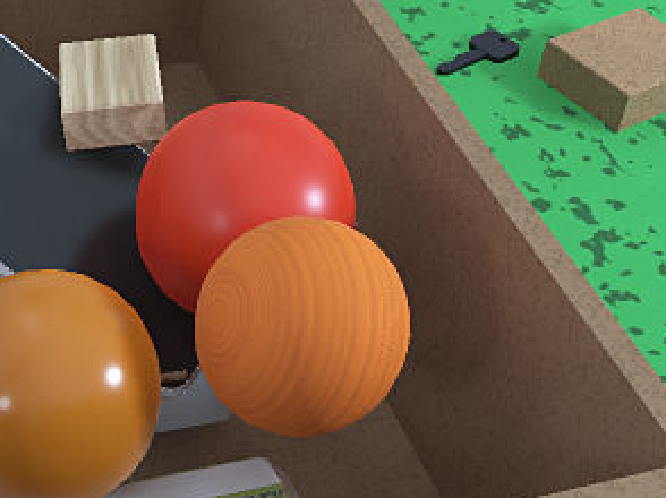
what's the real distance the box at (628, 69) to the block at (112, 93)
Round it. Say it as you would aloud.
Thirty-one centimetres.

Estimate the camera's range to the surface at (44, 494). Round it. Say it as you would aloud.
Forty centimetres.

Would you say the surface at (311, 238) is behind the block at (112, 93), depth-wise, from the camera's view? Answer yes or no.
No.

Nearer to camera: the box at (628, 69), or the surface at (157, 460)?
The surface at (157, 460).

distance from the surface at (103, 112) to the surface at (345, 82)? Round it. Say it as you would aloud.
Ten centimetres.

Report the point-to-point distance between the surface at (567, 290) and the surface at (44, 494). Round it. Say it as you would aloud.
Fifteen centimetres.

Find the distance between the surface at (567, 290) and the camera. Round it. Say it as you would aloud.
Forty-three centimetres.

The surface at (195, 166) or the surface at (345, 82): which one is farther away from the camera?
The surface at (345, 82).

